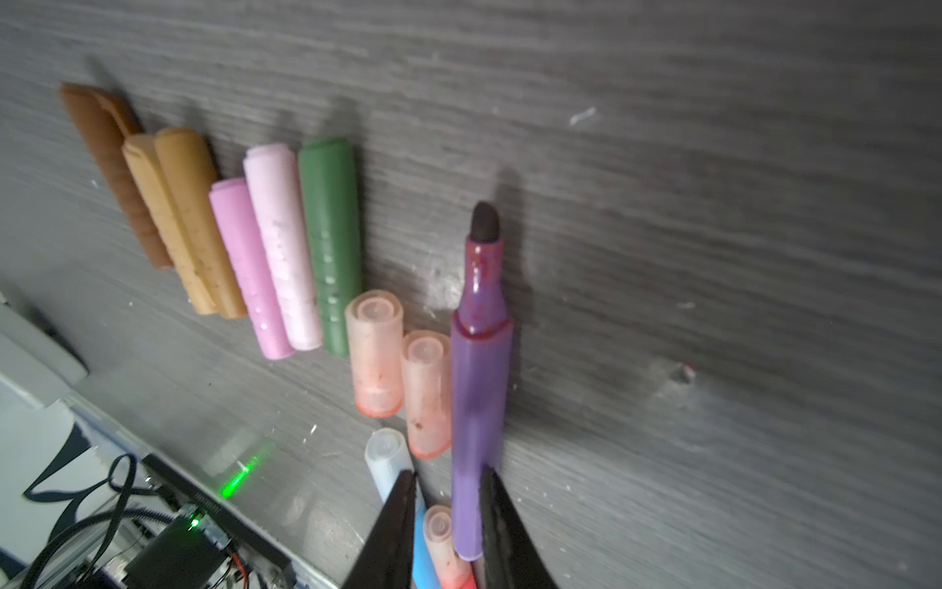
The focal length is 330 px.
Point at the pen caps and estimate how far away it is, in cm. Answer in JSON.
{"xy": [277, 244], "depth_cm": 9.0}
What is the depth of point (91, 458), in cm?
49.4
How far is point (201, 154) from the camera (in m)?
0.098
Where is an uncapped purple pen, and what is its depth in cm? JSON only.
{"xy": [480, 398], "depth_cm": 8.3}
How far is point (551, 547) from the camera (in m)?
0.121
